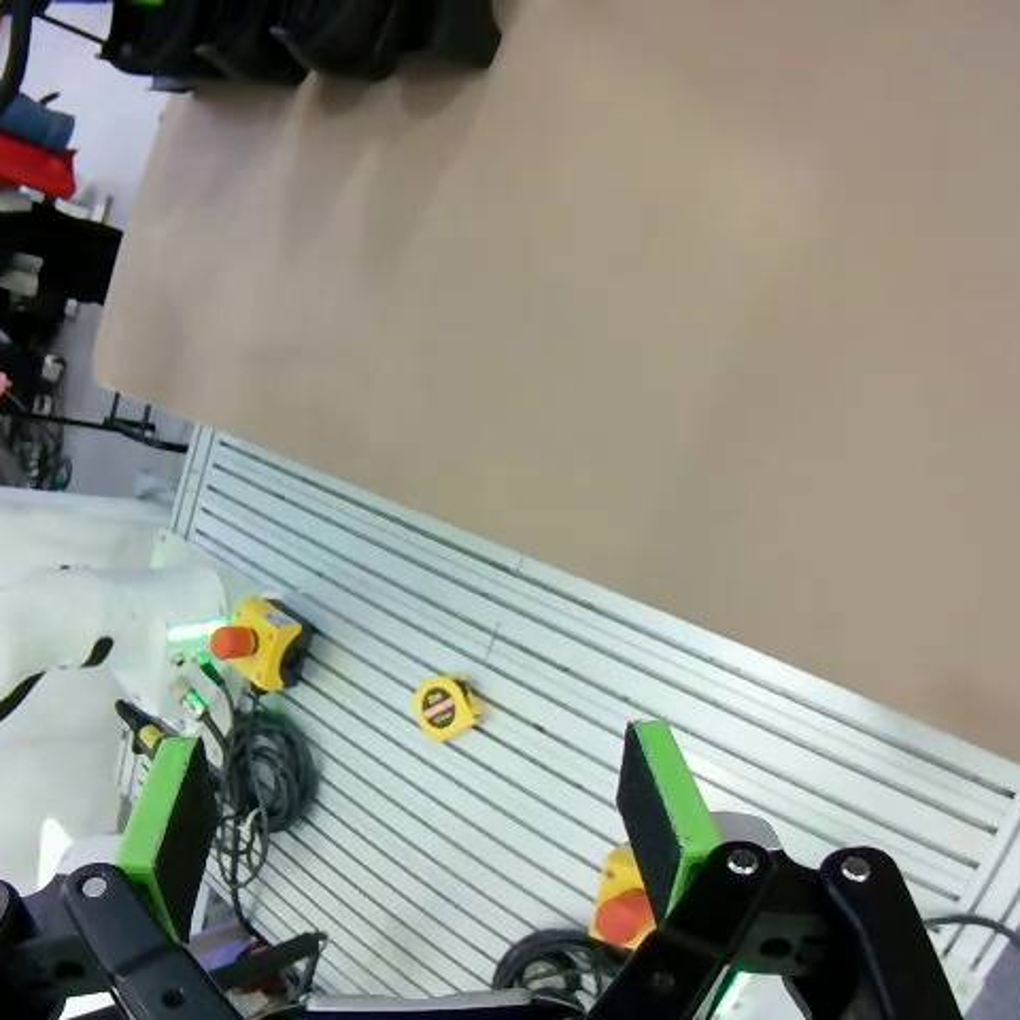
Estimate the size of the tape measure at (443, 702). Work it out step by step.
Real size ~ 5.7 cm
Edge pixels: (432, 679), (458, 732)
Apparent size = sqrt((458 - 432)**2 + (732 - 679)**2) = 59 px
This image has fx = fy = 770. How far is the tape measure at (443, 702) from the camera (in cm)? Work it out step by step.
Distance = focal length * real size / apparent size = 770 * 5.7 / 59 = 74.4 cm
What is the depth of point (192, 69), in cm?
72.4
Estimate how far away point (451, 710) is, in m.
0.712
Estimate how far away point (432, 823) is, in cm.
73.8
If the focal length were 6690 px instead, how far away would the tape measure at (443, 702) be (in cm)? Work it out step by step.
Distance = focal length * real size / apparent size = 6690 * 5.7 / 59 = 646.3 cm
